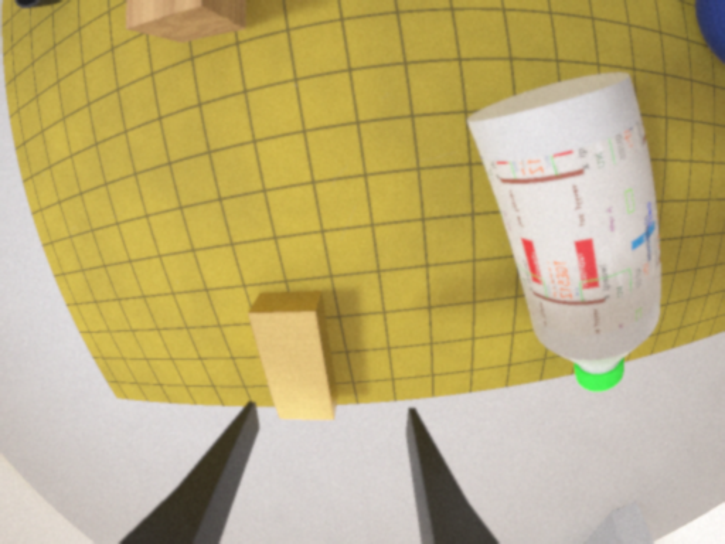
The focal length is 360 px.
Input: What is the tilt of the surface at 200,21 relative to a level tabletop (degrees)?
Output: 90°
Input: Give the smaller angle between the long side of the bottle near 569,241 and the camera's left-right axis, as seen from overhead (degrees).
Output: 64°
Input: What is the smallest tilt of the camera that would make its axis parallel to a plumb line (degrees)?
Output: 25°
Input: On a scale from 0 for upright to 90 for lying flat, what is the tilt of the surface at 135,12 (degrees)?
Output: 90°
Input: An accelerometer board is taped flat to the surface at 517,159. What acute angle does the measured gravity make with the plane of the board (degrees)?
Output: 35°
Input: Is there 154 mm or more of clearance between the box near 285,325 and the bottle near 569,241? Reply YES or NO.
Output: NO
